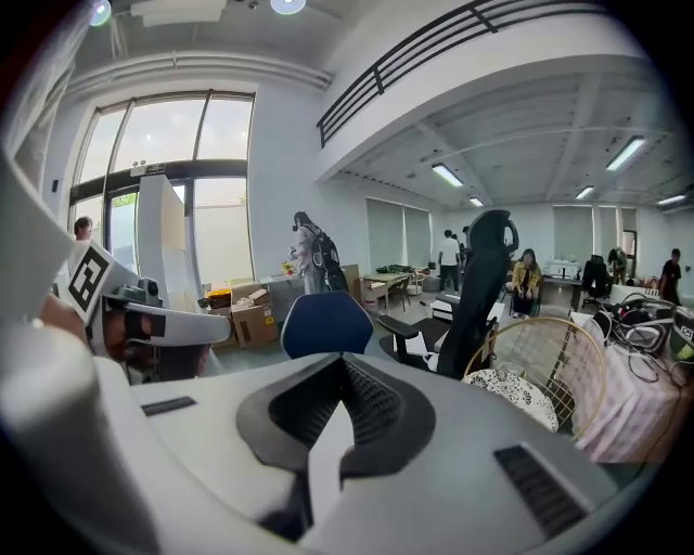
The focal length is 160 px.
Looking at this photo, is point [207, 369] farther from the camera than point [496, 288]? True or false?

True.

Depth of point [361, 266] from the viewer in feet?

11 ft.

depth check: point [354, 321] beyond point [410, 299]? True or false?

False.

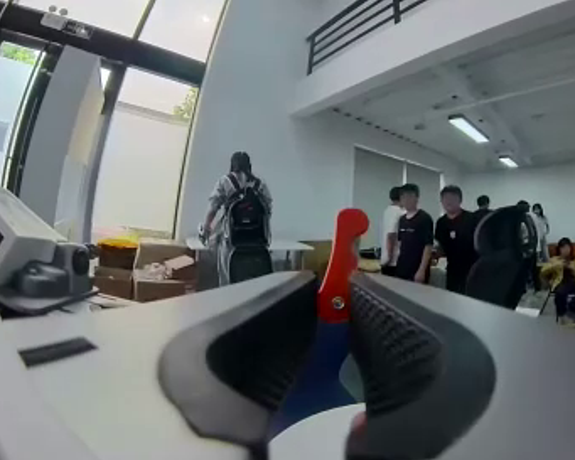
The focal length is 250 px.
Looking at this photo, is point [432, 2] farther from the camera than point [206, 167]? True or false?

False.

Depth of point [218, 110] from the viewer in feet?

9 ft.

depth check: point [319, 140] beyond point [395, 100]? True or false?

True.

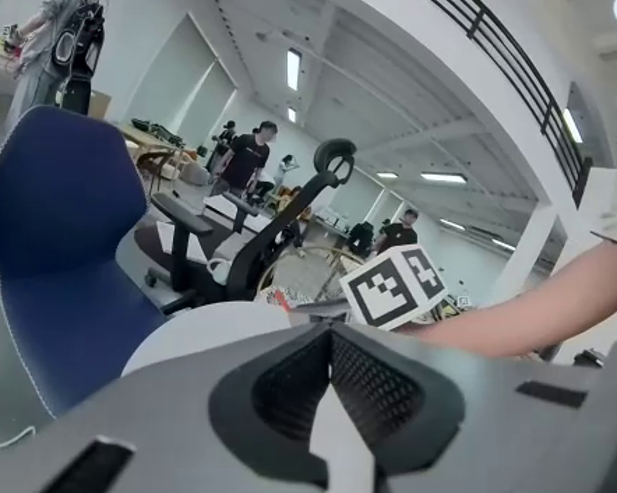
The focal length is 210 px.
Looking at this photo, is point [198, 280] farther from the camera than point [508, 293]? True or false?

False.

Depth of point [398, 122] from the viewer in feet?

10 ft.

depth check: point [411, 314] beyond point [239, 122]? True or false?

False.

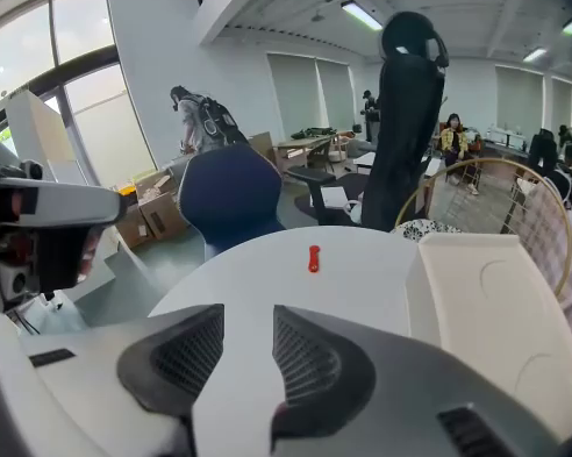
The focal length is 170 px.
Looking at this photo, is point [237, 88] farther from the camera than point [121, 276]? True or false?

True.

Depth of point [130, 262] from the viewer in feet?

5 ft.

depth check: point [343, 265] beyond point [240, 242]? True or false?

False.

